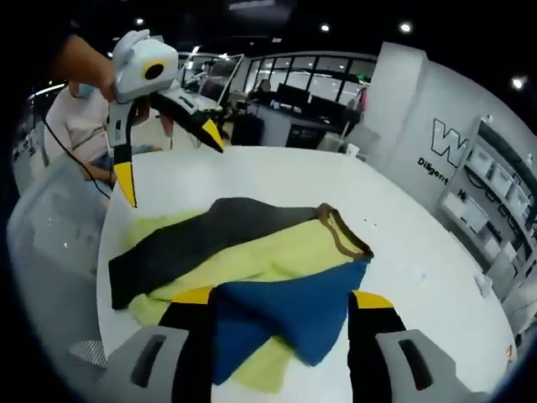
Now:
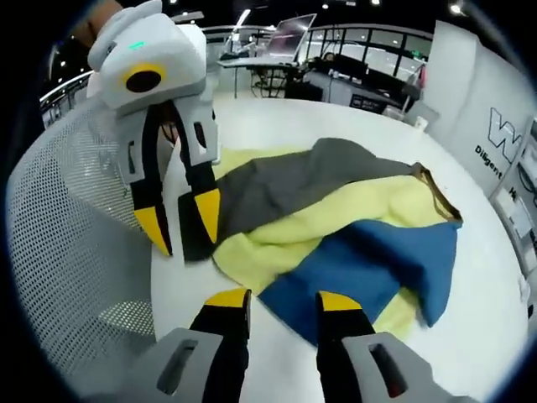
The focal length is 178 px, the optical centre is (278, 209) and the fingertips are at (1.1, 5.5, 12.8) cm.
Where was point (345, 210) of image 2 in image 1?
[215, 274]
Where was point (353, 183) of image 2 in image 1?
[231, 247]
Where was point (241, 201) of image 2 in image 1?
[143, 269]
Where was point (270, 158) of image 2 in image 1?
[170, 226]
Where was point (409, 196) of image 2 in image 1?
[298, 247]
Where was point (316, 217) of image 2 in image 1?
[192, 280]
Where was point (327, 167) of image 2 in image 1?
[217, 230]
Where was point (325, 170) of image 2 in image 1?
[214, 233]
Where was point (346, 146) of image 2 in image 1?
[242, 204]
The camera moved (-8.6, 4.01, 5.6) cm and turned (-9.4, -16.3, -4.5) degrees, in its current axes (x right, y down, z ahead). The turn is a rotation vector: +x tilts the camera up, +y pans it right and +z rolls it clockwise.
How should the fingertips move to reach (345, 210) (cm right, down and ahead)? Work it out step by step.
In image 1: (215, 274)
Lens distortion: too large to triangulate
Estimated depth ≈ 16.3 cm
Right of the camera ≈ 6.5 cm
Down from the camera ≈ 0.0 cm
Offset = (right, down, depth) - fingertips = (6.5, 0.0, 16.3) - (1.1, 5.5, 12.8) = (5.4, -5.5, 3.5) cm
Between the fingers? no
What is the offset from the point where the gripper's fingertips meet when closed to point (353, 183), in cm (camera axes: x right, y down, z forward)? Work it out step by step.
In image 1: (231, 247)
Lens distortion: too large to triangulate
Estimated depth ≈ 19.2 cm
Right of the camera ≈ 8.8 cm
Down from the camera ≈ -3.1 cm
Offset = (right, down, depth) - fingertips = (8.8, -3.1, 19.2) - (1.1, 5.5, 12.8) = (7.7, -8.6, 6.4) cm
Between the fingers? no
